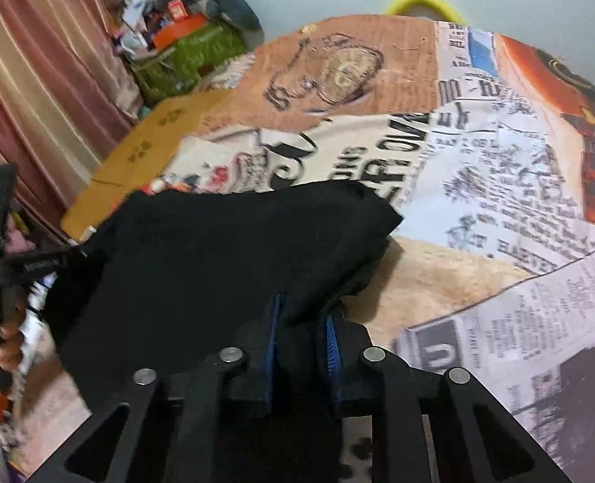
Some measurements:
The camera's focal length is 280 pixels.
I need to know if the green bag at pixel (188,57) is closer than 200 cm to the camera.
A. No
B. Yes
B.
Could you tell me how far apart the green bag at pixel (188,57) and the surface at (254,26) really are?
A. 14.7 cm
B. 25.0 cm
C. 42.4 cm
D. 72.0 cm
C.
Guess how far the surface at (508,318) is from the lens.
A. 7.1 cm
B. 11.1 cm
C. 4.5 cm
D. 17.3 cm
B.
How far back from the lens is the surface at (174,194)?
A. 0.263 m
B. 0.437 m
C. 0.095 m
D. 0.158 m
A.
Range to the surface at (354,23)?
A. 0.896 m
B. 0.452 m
B.
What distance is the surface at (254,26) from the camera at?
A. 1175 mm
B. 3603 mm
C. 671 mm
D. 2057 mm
A.
